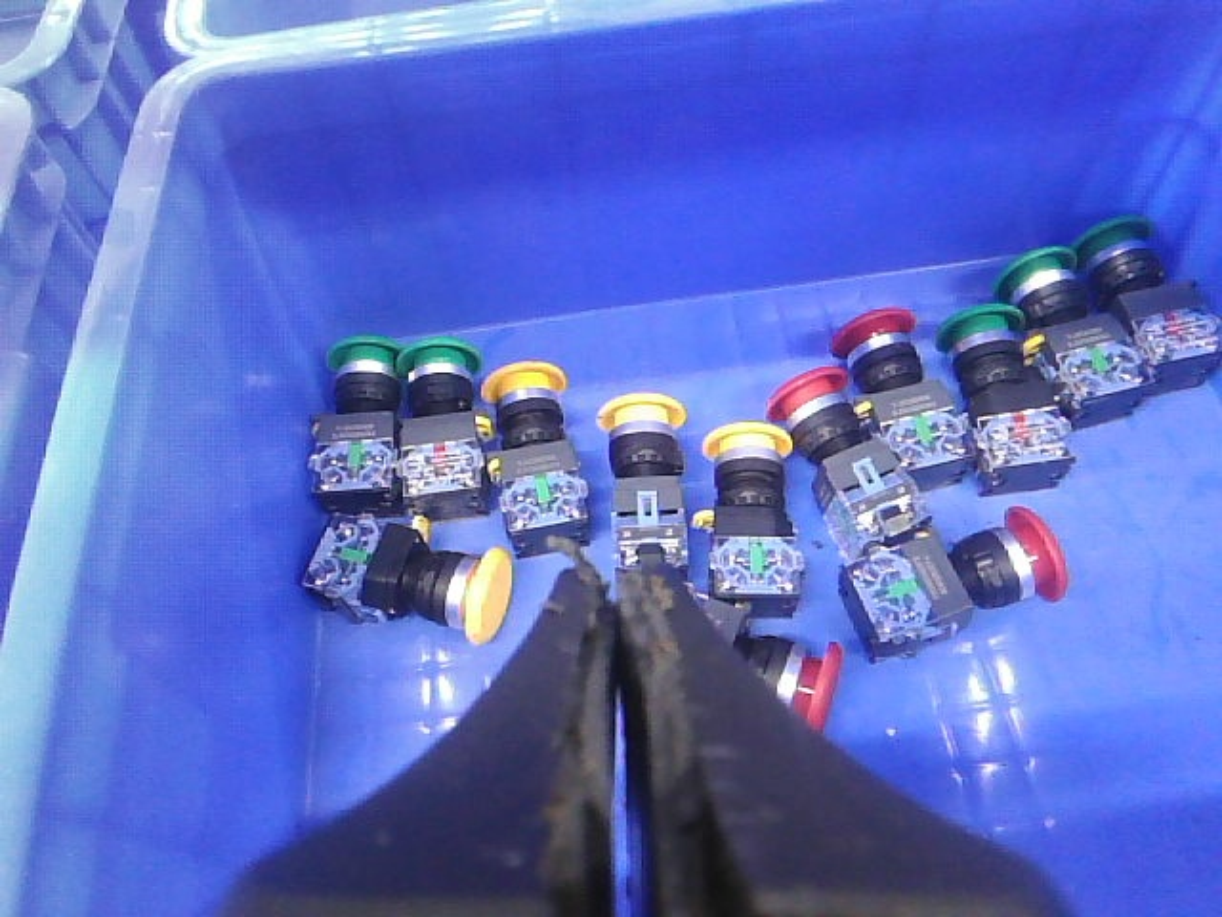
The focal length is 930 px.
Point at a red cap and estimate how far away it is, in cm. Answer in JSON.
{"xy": [892, 319], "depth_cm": 40.8}
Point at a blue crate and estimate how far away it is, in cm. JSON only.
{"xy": [659, 205], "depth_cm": 40.5}
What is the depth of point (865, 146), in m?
0.39
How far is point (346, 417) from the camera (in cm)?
40.3
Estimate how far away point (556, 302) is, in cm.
45.1
